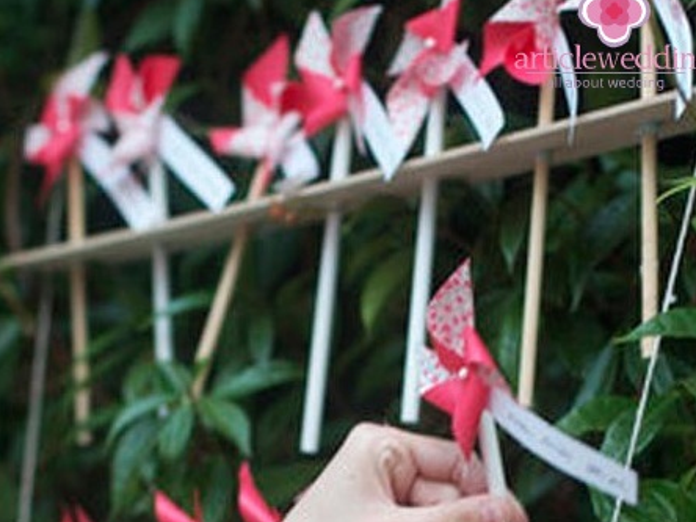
Q: What's the camera depth reading for the red pinwheel at [458, 359] in feet? A rough figure will do.
A: 5 feet
